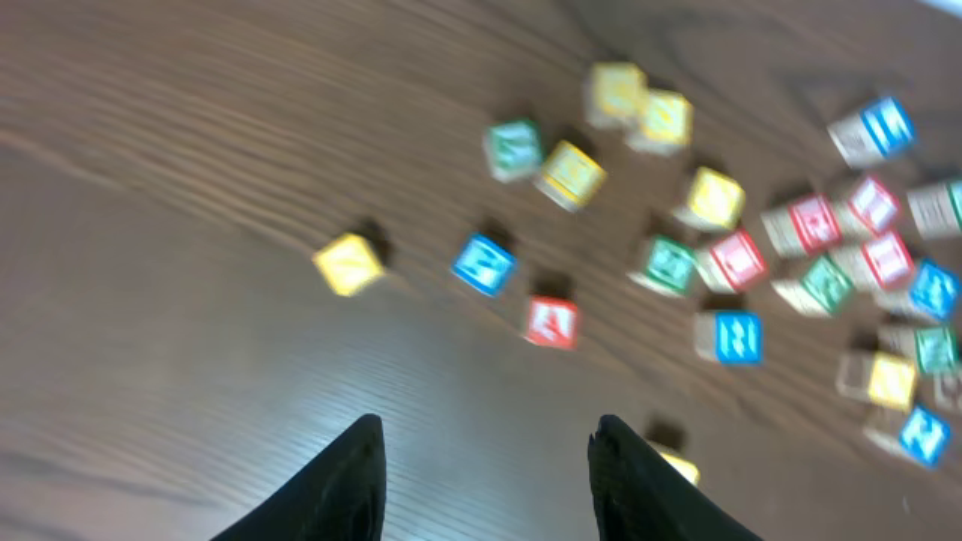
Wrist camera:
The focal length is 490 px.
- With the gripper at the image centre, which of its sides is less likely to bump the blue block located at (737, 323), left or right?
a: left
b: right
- a: left
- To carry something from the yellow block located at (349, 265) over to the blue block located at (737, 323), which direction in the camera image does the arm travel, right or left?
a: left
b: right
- b: right
